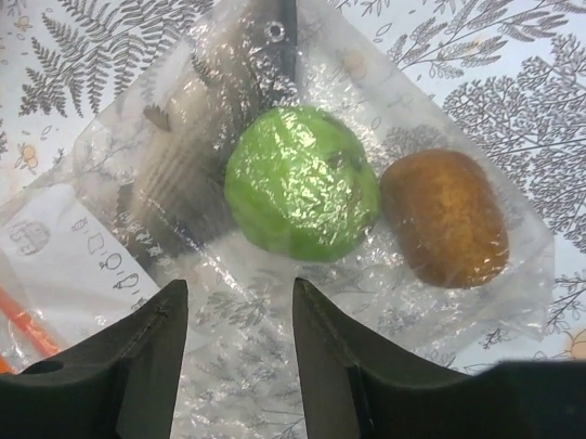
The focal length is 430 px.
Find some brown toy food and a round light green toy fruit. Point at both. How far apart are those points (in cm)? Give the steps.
Brown toy food: at (443, 215), depth ~ 18.8 cm
Round light green toy fruit: at (301, 182), depth ~ 18.2 cm
Gap across the image ~ 6.6 cm
Depth gap = 18.8 - 18.2 = 0.6 cm
Total distance = sqrt(gap across the image**2 + depth gap**2) = sqrt(6.6**2 + 0.6**2) = 6.6 cm
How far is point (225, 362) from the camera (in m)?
0.271
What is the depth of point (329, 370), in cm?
8.8
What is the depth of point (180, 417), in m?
0.284
